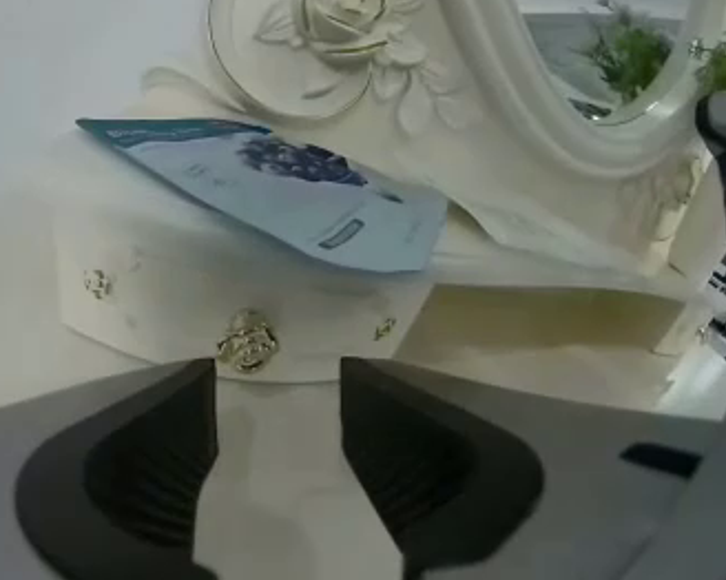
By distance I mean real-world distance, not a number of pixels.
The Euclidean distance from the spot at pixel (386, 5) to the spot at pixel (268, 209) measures 6.1 inches.
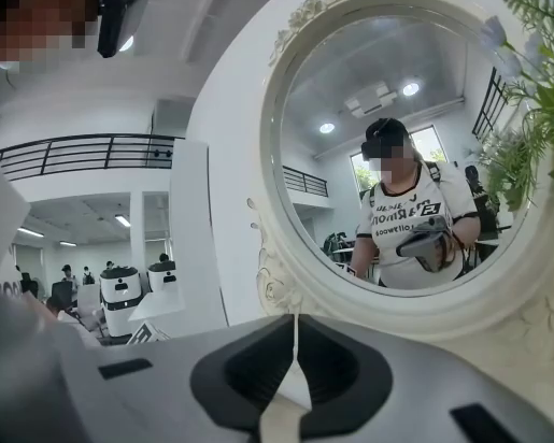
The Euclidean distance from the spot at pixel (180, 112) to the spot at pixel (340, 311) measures 212.1 inches.
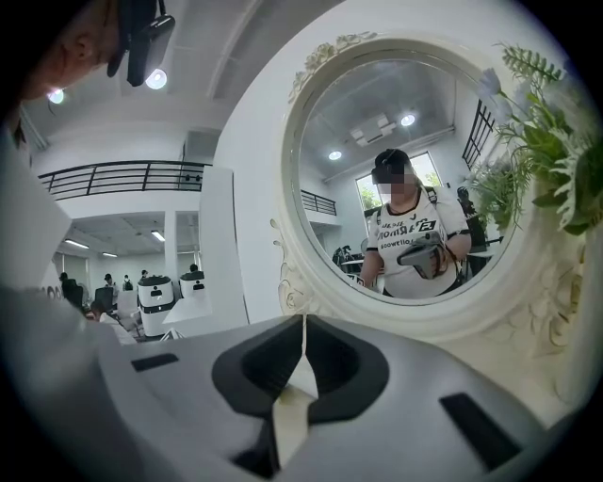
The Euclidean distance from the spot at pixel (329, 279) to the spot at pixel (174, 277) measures 127.2 inches.
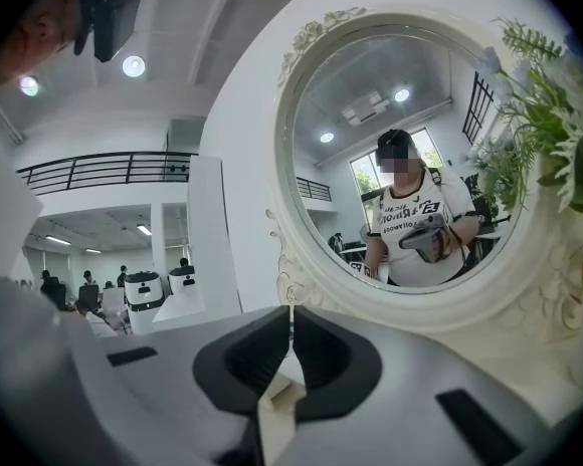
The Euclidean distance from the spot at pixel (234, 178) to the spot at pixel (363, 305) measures 35.3 inches.
